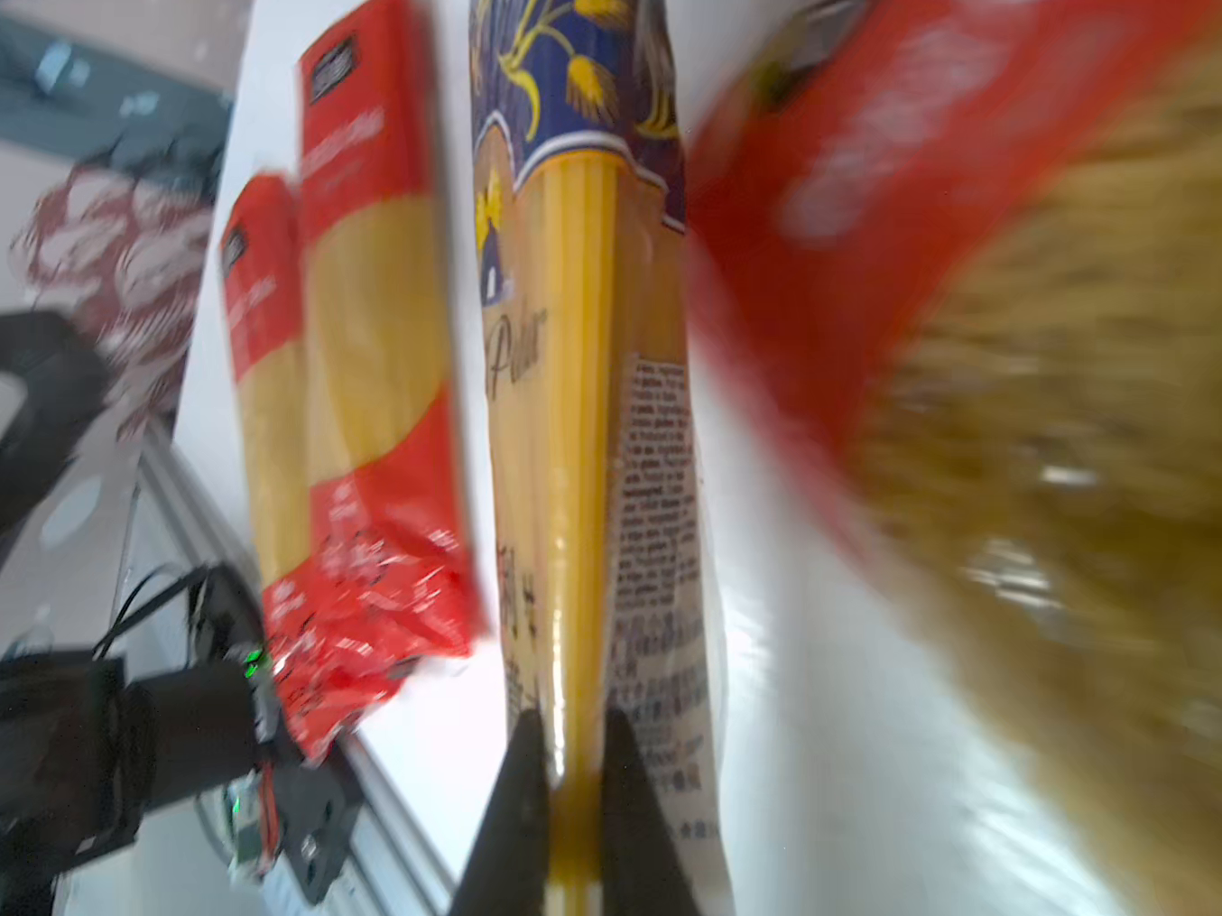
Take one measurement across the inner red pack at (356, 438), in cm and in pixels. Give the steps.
Real size ≈ 29.4 cm
Edges: (320, 40), (380, 701)
Apparent size = √((380 - 320)² + (701 - 40)²) = 664 px
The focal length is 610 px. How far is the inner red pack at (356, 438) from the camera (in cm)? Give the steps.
Distance = focal length × real size / apparent size = 610 × 29.4 / 664 = 27.0 cm
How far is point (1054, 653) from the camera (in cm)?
10.3
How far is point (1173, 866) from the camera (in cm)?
9.5
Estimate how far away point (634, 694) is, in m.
0.08
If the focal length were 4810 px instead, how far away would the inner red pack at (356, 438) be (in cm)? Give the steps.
Distance = focal length × real size / apparent size = 4810 × 29.4 / 664 = 213.0 cm
